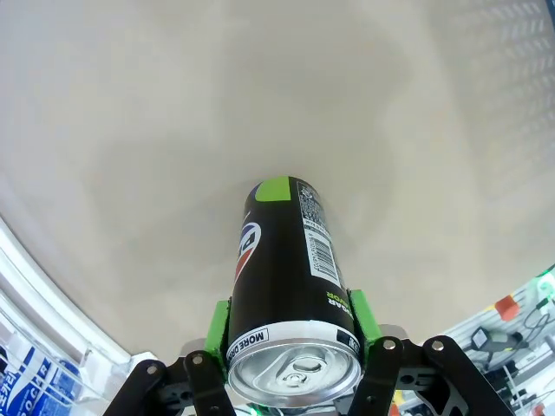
From where the camera stands, is point (479, 72) or the black can at (290, 277) closer? Answer: The black can at (290, 277).
From where the camera stands, is point (462, 384) or point (443, 256) closer? Answer: Point (462, 384).
From where the camera stands, is point (258, 256) or point (129, 223) closer? Answer: Point (258, 256).
From where the camera stands, is point (42, 227) or point (199, 332) closer? Answer: Point (42, 227).
